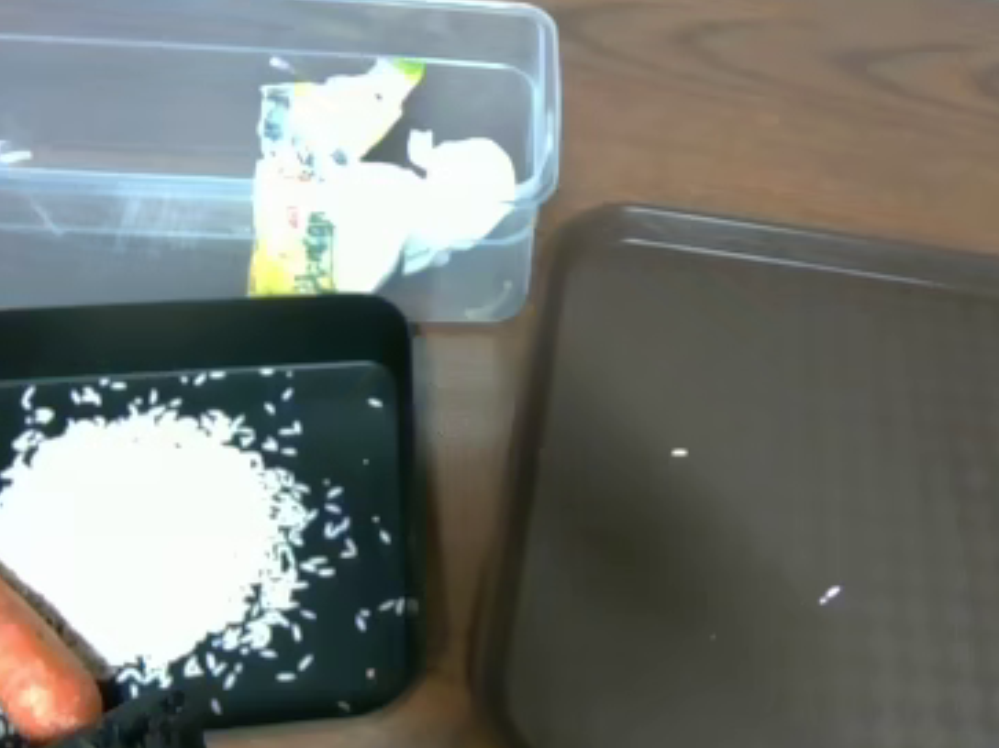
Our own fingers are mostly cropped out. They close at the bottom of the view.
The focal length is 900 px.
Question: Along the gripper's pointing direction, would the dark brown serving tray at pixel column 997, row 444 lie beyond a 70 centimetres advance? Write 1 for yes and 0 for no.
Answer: 0

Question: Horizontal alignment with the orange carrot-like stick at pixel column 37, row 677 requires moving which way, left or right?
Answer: From what I can see, left.

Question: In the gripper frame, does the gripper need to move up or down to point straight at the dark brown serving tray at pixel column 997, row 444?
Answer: It's down.

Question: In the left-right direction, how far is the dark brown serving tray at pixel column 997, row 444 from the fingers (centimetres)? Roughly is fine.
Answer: About 19 centimetres right.

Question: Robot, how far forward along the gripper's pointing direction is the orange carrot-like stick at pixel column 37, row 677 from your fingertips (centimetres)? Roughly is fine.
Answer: 17 centimetres forward.

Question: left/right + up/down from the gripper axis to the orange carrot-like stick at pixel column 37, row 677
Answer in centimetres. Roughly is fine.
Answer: It's 20 centimetres left and 15 centimetres down.

